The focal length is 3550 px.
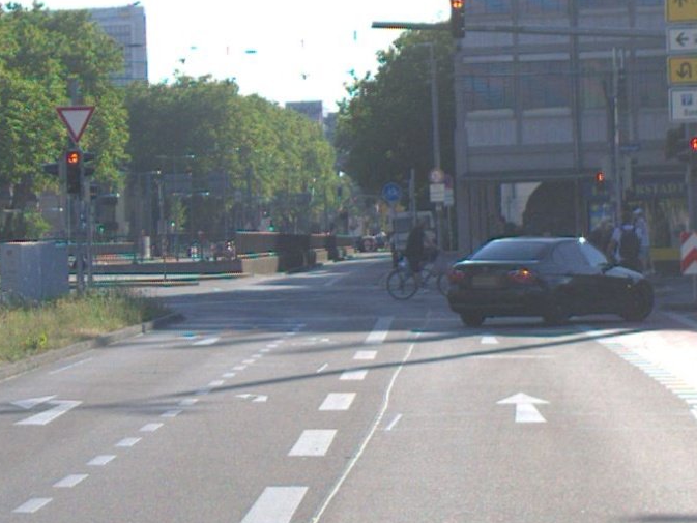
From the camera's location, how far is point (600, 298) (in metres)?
56.6

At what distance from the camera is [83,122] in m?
68.0

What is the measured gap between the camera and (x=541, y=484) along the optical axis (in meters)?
21.7

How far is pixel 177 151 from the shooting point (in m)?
67.9

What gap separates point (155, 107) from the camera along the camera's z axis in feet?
222
